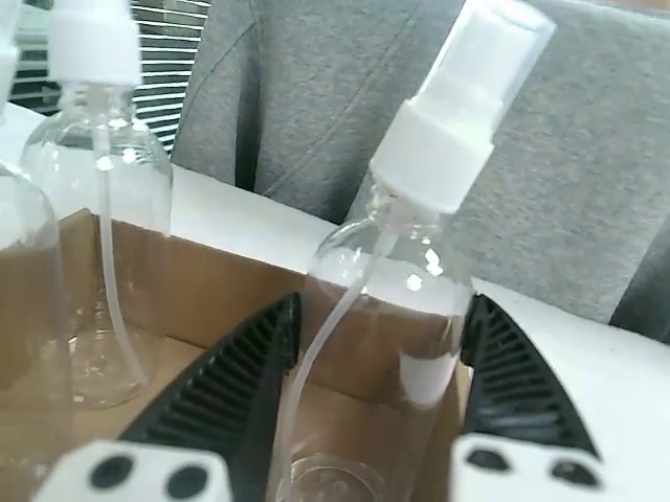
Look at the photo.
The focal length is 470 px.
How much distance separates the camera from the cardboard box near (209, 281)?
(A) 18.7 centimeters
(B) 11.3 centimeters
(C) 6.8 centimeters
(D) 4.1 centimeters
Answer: A
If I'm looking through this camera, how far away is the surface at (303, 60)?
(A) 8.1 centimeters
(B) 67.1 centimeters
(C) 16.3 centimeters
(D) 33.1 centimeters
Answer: D
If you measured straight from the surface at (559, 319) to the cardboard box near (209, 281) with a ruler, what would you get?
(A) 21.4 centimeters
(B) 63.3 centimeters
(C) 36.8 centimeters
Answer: A
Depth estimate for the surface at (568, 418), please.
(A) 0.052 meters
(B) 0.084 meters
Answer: B
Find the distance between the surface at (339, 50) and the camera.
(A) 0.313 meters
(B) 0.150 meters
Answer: A
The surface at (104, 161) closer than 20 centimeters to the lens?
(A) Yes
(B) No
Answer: A
